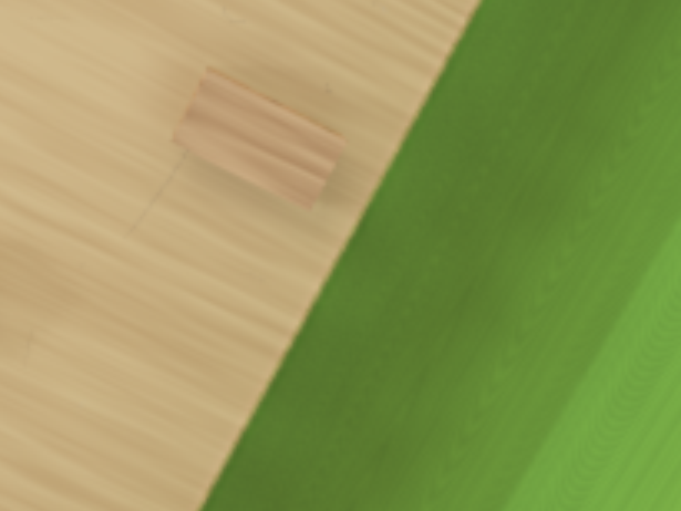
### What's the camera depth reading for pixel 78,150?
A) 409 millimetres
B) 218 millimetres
A)

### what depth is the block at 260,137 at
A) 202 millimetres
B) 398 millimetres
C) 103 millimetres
B)

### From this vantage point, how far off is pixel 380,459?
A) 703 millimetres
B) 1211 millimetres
A)

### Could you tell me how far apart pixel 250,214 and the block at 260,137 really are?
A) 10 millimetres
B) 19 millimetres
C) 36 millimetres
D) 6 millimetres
C)

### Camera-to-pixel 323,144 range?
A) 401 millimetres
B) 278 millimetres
A)

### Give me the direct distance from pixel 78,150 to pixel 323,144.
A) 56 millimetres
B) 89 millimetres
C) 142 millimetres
B)

